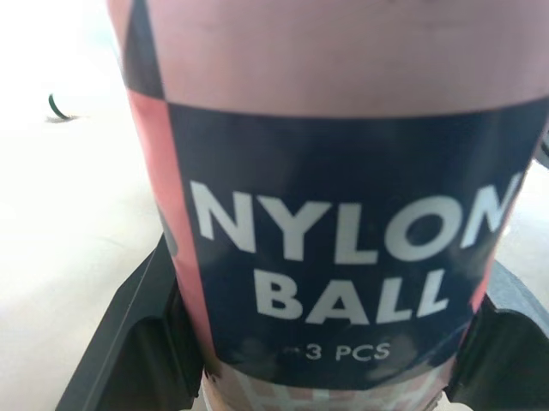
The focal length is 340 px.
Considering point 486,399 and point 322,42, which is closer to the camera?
point 322,42

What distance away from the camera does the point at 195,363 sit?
0.065 meters

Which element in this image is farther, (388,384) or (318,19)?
(388,384)

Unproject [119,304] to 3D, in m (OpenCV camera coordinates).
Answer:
(-0.028, 0.018, 0.059)

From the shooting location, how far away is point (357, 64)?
1.48 inches

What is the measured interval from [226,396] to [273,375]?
15 millimetres

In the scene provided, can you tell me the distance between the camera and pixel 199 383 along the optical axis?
68mm

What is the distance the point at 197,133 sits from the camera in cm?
4.6

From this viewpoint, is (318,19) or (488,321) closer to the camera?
(318,19)

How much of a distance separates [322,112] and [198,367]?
55 millimetres

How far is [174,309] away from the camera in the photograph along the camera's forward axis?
0.194ft

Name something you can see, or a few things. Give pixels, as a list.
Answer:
- label [344, 215]

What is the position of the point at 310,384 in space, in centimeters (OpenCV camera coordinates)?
(0.6, 3.1, 5.7)

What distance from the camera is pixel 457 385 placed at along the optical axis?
65 mm

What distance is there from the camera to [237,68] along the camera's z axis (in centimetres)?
4.0

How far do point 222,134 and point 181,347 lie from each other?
4.1 cm

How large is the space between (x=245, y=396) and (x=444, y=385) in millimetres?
39

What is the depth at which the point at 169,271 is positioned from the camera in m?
0.064
